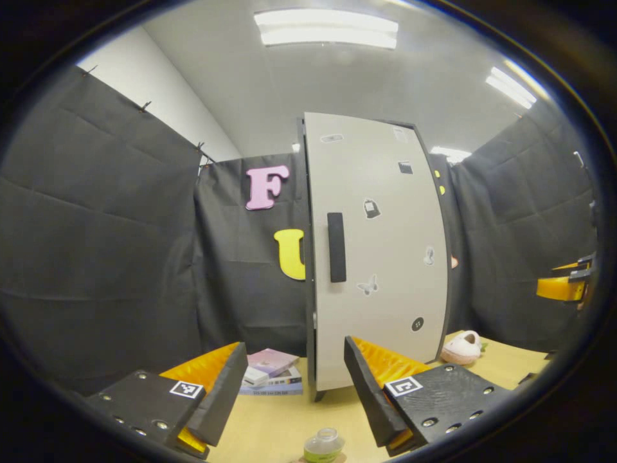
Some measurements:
- whats closer to the camera the point at 128,188 or the point at 249,99
- The point at 128,188
- What depth does the camera see the point at 283,280 at? Round it.
- 40 inches
- The point at 146,220 or the point at 120,289: which one is nearer the camera?
- The point at 120,289
- Distance from camera to the point at 172,213: does it exceed 20 inches? True or false?
- True
- How far does the camera sit from the point at 398,98? Round it.
- 73 inches
